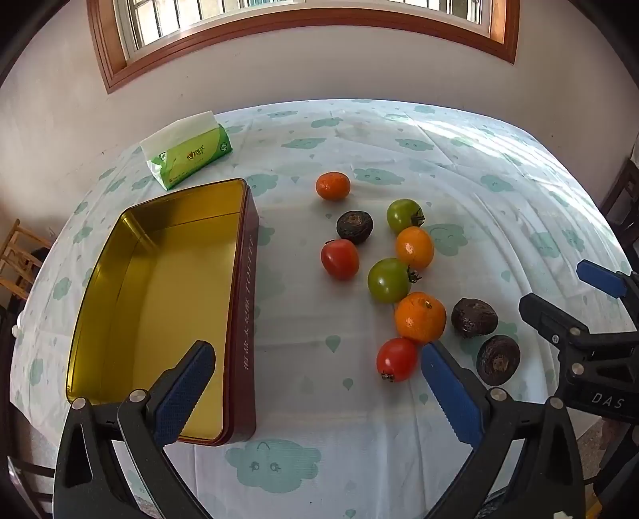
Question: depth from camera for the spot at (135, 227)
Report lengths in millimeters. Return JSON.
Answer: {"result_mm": 248}

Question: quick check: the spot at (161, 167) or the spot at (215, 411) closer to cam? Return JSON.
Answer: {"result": "spot at (215, 411)"}

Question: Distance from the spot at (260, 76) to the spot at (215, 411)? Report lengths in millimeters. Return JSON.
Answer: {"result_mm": 871}

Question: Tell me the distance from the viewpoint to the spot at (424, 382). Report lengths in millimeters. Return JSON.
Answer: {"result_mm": 160}

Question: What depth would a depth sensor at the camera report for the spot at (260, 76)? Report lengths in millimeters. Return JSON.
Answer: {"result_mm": 600}

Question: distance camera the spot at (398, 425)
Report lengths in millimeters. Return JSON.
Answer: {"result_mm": 143}

